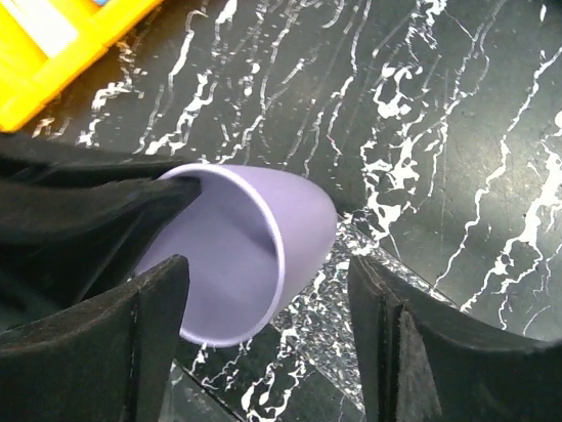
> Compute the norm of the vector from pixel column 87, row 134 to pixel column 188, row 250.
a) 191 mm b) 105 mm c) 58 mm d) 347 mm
d) 347 mm
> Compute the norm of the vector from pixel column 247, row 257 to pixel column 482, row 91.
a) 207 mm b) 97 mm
a) 207 mm
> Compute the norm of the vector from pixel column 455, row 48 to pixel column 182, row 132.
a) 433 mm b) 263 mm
b) 263 mm
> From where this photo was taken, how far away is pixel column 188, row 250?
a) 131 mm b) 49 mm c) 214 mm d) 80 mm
c) 214 mm
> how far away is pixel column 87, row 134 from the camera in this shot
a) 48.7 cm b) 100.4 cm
a) 48.7 cm
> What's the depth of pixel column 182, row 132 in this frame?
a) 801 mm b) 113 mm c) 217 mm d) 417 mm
d) 417 mm
